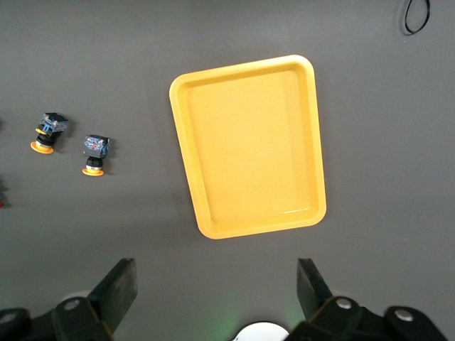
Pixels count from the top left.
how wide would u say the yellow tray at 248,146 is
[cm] roughly 26.5 centimetres
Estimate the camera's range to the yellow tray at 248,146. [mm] 552 millimetres from the camera.
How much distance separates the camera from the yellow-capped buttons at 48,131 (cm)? Maybe 52.7 centimetres.
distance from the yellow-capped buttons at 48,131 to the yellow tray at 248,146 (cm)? roughly 38.9 centimetres
